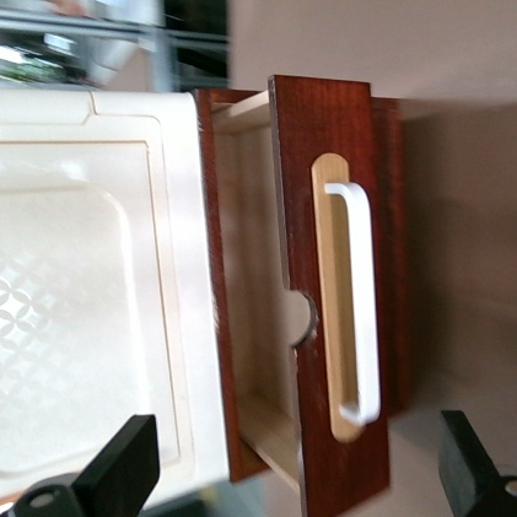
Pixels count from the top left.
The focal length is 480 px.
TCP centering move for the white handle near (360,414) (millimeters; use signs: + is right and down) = (34, 95)
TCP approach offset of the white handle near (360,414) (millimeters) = 158
